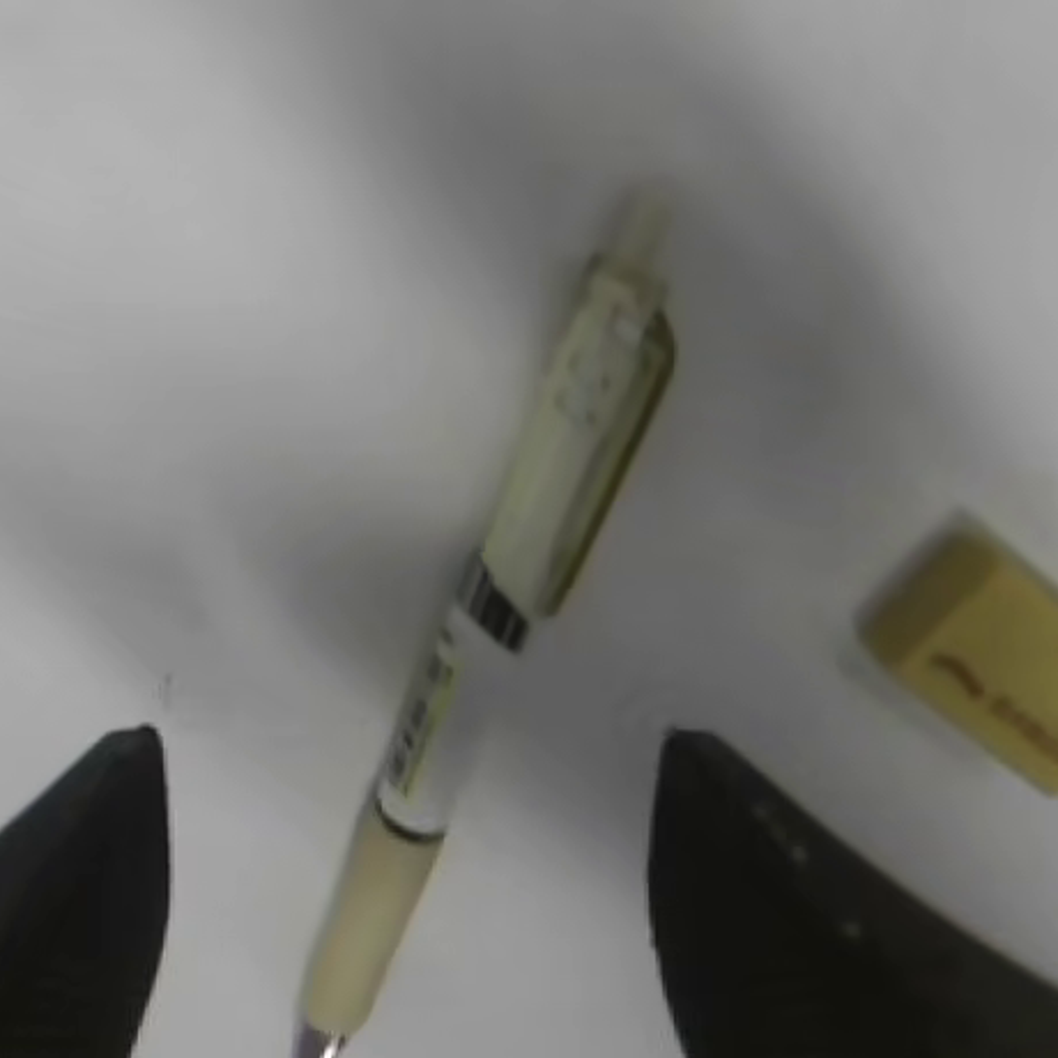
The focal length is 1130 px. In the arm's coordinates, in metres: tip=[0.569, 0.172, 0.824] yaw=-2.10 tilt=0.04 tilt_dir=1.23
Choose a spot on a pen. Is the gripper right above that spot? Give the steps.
Pen: pixel (509, 612)
Spot straight below the gripper: (417, 626)
Error right in the image ≈ 0.013 m
Error up in the image ≈ 0.006 m
Image right, in the arm's axes = (cos(yaw), sin(yaw)) = (cos(-2.10), sin(-2.10)) = (-0.505, -0.863)
Image up, in the arm's axes = (-sin(yaw), cos(yaw)) = (0.863, -0.505)
Move = error right * image right + error up * image up = 0.013 * (-0.505, -0.863) + 0.006 * (0.863, -0.505) = (-0.001, -0.014) m
Target = tip + move = (0.569, 0.172) + (-0.001, -0.014) = (0.568, 0.158) m
Distance to move = sqrt((-0.001)^2 + (-0.014)^2) = 0.014 m
Lined up (within 0.02 m)? 0.014 < 0.02, so yes
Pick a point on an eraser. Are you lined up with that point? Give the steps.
Eraser: pixel (997, 684)
Spot straight below the gripper: (417, 626)
Error right in the image ≈ 0.080 m
Error up in the image ≈ -0.003 m
Image right, in the arm's axes = (cos(yaw), sin(yaw)) = (cos(-2.10), sin(-2.10)) = (-0.505, -0.863)
Image up, in the arm's axes = (-sin(yaw), cos(yaw)) = (0.863, -0.505)
Move = error right * image right + error up * image up = 0.080 * (-0.505, -0.863) + (-0.003) * (0.863, -0.505) = (-0.043, -0.068) m
Target = tip + move = (0.569, 0.172) + (-0.043, -0.068) = (0.526, 0.104) m
Distance to move = sqrt((-0.043)^2 + (-0.068)^2) = 0.080 m
Lined up (within 0.02 m)? 0.080 >= 0.02, so no
